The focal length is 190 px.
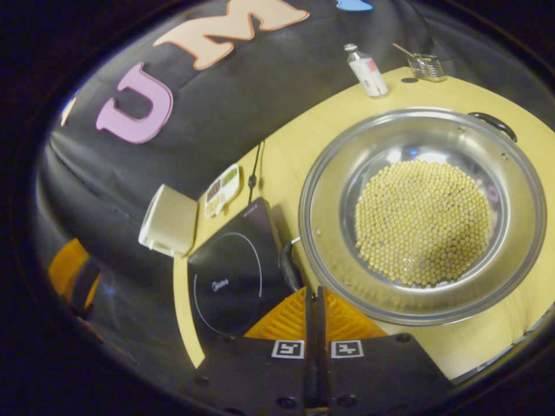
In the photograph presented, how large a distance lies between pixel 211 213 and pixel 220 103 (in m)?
0.360

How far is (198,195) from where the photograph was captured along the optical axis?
0.670 m

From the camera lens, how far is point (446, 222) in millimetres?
149

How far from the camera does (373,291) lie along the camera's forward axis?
0.510ft

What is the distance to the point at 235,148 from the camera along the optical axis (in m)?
0.571

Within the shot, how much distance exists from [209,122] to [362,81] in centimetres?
43.6

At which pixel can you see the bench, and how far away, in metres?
(289, 138), 0.482 metres

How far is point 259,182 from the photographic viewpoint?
0.460m

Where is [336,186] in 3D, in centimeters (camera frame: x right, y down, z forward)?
(7.9, -3.4, 24.1)

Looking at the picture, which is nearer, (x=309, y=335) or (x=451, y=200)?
(x=309, y=335)

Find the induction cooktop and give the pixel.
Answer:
(231, 277)

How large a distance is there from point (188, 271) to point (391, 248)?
402 mm

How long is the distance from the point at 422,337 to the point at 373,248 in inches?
5.88

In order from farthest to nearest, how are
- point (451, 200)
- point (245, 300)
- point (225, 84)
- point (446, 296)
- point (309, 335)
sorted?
point (225, 84) → point (245, 300) → point (451, 200) → point (446, 296) → point (309, 335)

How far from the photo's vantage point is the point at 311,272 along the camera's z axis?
24.4cm

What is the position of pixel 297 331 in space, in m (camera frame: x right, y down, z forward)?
(0.007, 0.076, 0.080)

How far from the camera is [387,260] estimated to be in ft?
0.598

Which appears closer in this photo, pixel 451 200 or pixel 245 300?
pixel 451 200

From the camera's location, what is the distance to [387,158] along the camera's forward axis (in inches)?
8.93
